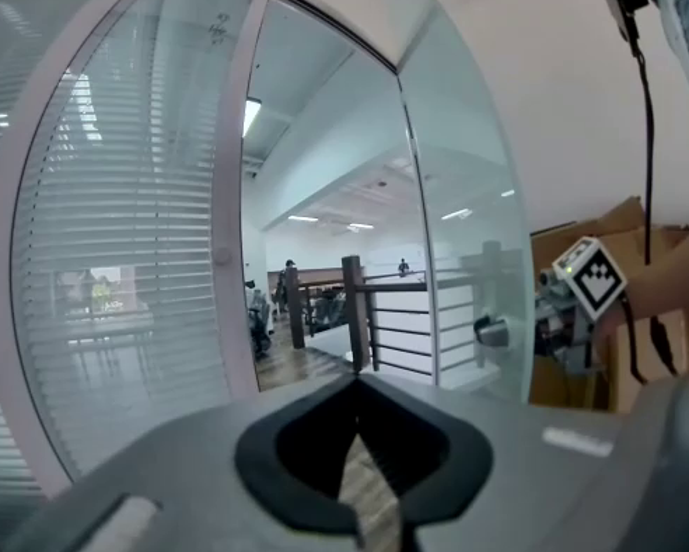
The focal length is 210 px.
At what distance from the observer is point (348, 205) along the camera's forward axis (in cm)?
344.2

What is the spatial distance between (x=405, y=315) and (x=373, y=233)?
192.4 cm

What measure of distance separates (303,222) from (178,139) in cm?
354.1

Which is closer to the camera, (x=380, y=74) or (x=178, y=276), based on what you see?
(x=178, y=276)

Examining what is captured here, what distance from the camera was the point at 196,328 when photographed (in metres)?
0.32

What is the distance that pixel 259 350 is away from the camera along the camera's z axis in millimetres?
2571

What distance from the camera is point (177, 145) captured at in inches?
11.50

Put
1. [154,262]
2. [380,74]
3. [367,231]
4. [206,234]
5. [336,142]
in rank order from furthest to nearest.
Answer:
1. [367,231]
2. [336,142]
3. [380,74]
4. [206,234]
5. [154,262]

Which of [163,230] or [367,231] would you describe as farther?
[367,231]

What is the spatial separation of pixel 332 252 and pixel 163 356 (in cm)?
349.1

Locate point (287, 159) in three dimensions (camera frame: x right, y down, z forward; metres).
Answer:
(-0.778, -1.596, 2.599)

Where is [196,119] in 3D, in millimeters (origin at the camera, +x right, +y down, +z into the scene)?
(-297, -310, 310)

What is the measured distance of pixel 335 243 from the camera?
12.078 feet

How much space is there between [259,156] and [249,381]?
371.7cm

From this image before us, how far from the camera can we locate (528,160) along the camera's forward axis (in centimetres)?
71.5

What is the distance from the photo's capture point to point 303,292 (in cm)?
346.3

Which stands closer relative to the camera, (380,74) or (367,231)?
(380,74)

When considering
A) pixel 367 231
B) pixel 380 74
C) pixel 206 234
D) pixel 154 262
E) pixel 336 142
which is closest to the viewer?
pixel 154 262

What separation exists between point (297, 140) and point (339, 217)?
1466 millimetres

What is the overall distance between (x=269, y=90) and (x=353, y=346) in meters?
3.05

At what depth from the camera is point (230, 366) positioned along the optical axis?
1.129 feet

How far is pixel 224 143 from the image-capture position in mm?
350

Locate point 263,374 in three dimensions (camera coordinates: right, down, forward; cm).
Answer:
(-88.4, 109.2, 212.8)
